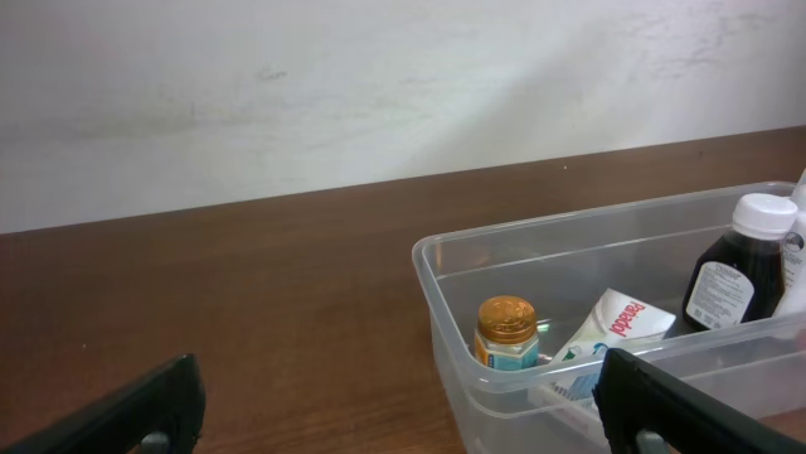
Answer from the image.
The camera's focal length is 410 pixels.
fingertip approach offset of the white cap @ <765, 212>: 6.8 inches
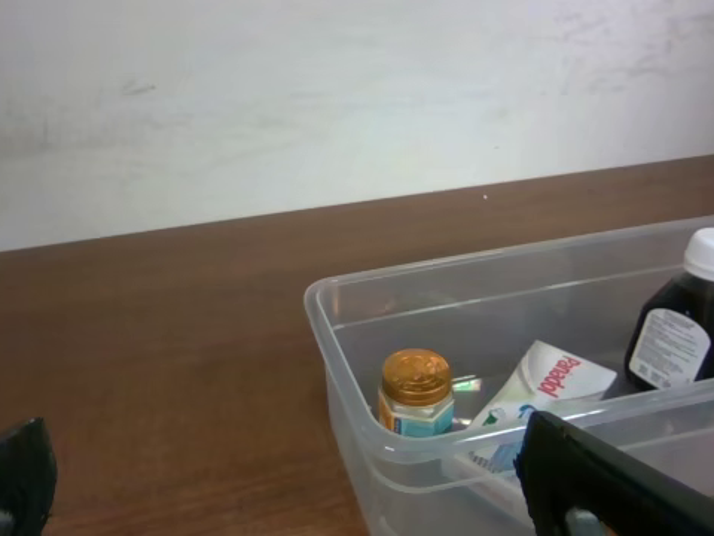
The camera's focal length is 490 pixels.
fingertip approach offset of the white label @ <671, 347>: 6.9 inches
